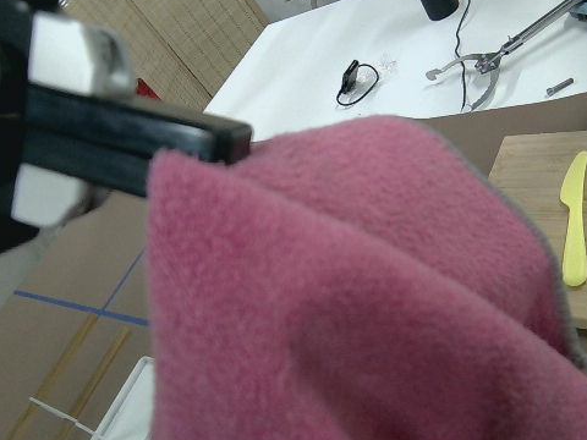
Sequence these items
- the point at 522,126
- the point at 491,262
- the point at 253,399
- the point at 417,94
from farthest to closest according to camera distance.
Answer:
1. the point at 417,94
2. the point at 522,126
3. the point at 491,262
4. the point at 253,399

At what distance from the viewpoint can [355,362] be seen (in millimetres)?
112

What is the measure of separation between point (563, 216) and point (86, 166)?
1.775 ft

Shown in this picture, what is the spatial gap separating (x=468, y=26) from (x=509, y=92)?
269 millimetres

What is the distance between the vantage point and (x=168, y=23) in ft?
7.386

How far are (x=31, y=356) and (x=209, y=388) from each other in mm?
1062

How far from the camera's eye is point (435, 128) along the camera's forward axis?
799 millimetres

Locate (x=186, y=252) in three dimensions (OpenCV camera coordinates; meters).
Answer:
(-0.020, 0.006, 0.106)

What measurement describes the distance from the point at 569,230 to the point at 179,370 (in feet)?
1.713

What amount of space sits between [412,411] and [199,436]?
0.148 ft

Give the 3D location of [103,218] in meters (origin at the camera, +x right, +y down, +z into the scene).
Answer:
(-0.422, -0.004, 1.273)

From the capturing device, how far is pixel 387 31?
1320mm

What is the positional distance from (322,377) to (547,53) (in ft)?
3.215

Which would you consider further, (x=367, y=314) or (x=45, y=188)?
(x=45, y=188)

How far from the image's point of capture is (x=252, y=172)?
0.120m

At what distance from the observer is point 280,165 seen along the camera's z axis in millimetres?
121

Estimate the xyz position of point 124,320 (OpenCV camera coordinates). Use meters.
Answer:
(-0.279, 0.166, 0.945)

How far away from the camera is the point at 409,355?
0.371 ft

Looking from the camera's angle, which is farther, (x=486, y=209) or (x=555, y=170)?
(x=555, y=170)

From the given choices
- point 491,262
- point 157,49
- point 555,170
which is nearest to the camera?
point 491,262

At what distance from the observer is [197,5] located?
91.74 inches

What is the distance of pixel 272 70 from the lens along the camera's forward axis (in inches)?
61.21

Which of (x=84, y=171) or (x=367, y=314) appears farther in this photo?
(x=84, y=171)
